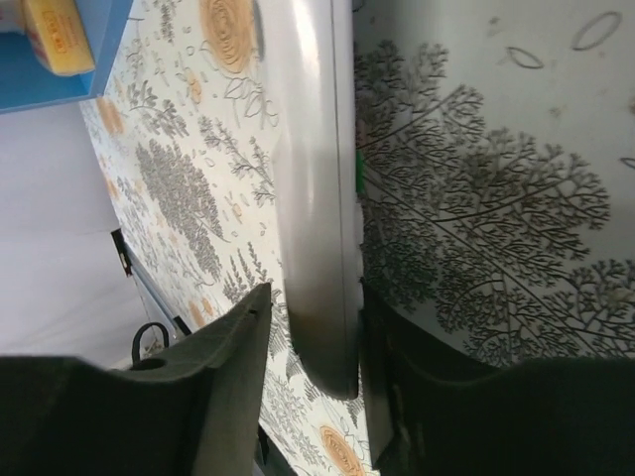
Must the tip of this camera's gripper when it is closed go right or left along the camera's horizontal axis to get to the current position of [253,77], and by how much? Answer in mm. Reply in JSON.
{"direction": "left", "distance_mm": 24}

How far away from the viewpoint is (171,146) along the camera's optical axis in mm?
259

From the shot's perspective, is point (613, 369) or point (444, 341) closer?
point (613, 369)

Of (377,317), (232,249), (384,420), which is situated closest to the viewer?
(384,420)

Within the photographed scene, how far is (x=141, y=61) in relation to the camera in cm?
24.2

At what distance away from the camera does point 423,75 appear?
9.5cm

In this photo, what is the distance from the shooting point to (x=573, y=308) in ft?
0.291

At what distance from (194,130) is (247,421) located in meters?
0.170

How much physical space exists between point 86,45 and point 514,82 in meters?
0.300

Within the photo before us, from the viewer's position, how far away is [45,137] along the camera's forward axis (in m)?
0.471

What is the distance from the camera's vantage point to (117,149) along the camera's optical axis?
387 mm

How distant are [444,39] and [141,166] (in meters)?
0.312

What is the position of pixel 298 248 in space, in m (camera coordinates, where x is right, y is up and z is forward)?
(-0.005, -0.002, 0.108)

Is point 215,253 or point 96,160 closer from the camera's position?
point 215,253

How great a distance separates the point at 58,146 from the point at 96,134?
84mm

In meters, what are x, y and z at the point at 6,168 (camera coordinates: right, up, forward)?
(-0.373, 0.089, 0.462)

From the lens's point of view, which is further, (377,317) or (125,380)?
(377,317)

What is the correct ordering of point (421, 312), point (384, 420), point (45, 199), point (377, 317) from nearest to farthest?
point (384, 420) → point (377, 317) → point (421, 312) → point (45, 199)

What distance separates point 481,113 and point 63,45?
0.978 ft

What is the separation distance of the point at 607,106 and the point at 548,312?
0.049 metres

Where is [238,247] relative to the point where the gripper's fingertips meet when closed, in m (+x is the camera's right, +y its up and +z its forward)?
(-0.046, 0.016, 0.084)

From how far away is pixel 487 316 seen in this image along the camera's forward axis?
0.109 meters

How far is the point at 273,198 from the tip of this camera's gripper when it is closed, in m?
0.052

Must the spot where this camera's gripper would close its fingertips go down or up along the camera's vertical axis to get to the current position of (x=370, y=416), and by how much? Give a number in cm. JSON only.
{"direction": "down", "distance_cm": 2.9}

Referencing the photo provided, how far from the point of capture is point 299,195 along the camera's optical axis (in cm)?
10.0

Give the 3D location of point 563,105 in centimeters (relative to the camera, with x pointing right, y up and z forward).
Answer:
(4.8, 2.7, 7.5)

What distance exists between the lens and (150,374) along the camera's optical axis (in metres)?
0.066
